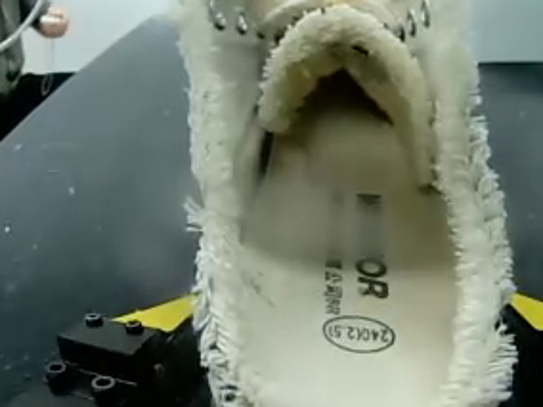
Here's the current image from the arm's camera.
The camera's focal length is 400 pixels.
Where along the depth axis is the spot at pixel (117,331), counting from the camera? (Unit: m) -> ~0.082 meters.
How much distance separates the camera from the spot at pixel (27,199)? (Unit: m) -> ~0.202 meters.
How far apart, point to point, are the spot at pixel (27,199) and the spot at pixel (276,232)? (Unit: m) -> ~0.165 meters.
